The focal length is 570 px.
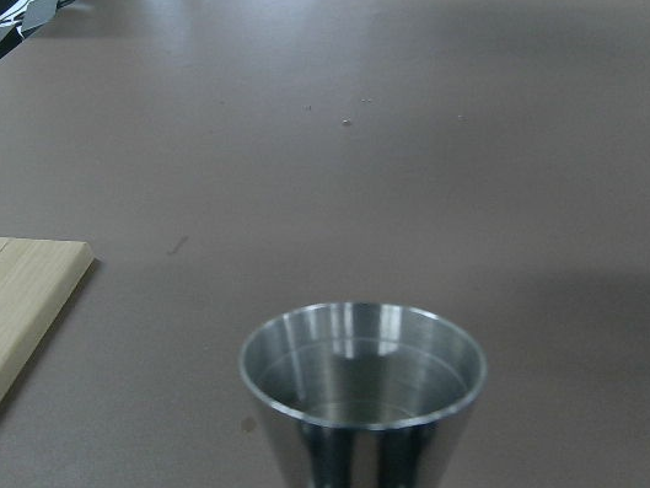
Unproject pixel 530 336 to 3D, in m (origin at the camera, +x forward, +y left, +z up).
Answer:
(0.338, -0.120, -0.054)

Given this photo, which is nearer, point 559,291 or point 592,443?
point 592,443

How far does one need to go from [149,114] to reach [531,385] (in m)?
0.451

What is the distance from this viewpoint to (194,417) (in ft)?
1.040

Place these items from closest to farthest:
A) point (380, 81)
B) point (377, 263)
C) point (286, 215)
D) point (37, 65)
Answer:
point (377, 263) → point (286, 215) → point (380, 81) → point (37, 65)

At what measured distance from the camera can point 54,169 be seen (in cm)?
52.4

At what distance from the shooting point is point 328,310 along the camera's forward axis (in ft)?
0.442

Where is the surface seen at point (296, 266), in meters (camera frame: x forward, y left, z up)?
(0.400, 0.020, -0.015)

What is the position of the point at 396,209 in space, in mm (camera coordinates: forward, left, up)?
(436, -54, 26)

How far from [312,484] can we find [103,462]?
23.6 centimetres

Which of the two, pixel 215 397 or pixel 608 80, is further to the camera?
pixel 608 80

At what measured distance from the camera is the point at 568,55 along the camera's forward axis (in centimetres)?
59.5

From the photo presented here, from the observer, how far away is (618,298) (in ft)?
1.160

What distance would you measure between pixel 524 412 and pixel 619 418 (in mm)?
47

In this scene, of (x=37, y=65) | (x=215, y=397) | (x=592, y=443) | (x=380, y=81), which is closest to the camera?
(x=592, y=443)

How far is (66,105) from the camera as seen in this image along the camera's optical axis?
61.9 cm

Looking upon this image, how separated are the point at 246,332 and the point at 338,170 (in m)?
0.180

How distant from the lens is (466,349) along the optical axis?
0.121m

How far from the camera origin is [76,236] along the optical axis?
44.6 centimetres

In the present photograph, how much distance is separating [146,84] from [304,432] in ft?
2.013

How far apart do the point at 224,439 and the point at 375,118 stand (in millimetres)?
336

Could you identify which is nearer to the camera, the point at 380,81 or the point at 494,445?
the point at 494,445

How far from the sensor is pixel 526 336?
0.339 meters
